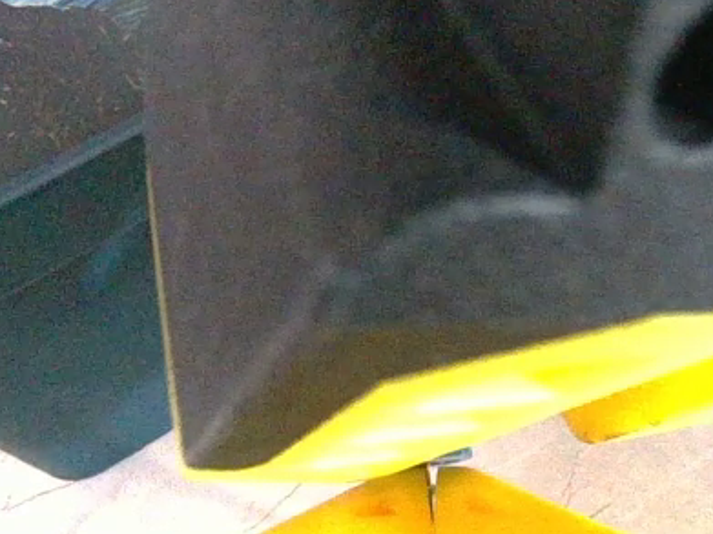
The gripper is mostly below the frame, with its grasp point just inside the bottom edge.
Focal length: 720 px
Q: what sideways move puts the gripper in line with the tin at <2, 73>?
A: left: 6.5 cm
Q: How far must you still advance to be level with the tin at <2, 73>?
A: 4.0 cm
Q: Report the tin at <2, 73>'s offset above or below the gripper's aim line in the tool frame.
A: up: 4.8 cm
